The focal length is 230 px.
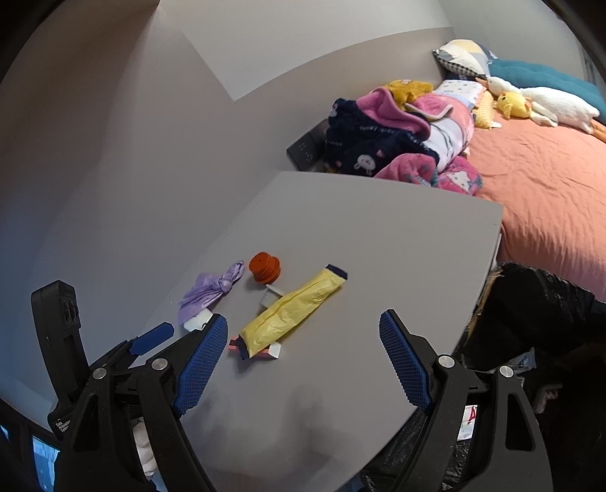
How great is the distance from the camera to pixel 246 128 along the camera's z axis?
0.47 metres

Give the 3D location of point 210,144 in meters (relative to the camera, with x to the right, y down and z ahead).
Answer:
(-0.201, -0.240, 0.434)

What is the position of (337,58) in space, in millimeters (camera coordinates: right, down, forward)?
(108, -627, 538)

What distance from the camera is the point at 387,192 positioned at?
333 millimetres

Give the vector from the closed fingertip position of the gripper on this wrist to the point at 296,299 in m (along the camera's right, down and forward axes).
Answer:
(-0.009, 0.013, 0.125)

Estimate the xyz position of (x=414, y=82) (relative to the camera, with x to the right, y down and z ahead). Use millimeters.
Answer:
(400, -625, 595)

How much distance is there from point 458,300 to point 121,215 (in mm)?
560

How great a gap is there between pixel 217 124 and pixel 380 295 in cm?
46.5

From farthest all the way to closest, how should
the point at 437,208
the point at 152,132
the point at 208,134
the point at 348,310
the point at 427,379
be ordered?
the point at 208,134, the point at 152,132, the point at 437,208, the point at 348,310, the point at 427,379

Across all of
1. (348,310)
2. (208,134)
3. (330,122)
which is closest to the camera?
(348,310)

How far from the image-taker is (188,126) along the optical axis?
0.39m

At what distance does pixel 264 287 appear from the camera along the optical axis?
334 mm

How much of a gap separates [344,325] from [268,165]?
44.3 cm

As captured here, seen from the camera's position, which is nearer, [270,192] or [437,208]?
[437,208]

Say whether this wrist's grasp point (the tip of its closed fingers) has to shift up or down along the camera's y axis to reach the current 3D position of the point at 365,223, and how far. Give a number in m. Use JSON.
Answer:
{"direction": "up", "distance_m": 0.082}

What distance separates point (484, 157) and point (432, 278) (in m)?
0.77

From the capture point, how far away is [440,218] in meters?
0.26

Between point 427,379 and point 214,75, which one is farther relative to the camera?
point 214,75

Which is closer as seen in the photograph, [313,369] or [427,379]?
[427,379]

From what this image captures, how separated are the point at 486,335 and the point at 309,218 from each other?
40.8 cm

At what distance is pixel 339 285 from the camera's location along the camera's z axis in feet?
0.90

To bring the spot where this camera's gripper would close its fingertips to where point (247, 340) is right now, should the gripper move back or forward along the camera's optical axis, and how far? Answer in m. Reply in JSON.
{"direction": "forward", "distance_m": 0.105}

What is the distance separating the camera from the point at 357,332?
227 mm

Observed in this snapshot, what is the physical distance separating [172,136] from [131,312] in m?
0.40

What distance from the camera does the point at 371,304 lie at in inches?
9.39

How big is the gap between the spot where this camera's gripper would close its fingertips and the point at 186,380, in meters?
0.08

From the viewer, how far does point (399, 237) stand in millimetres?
274
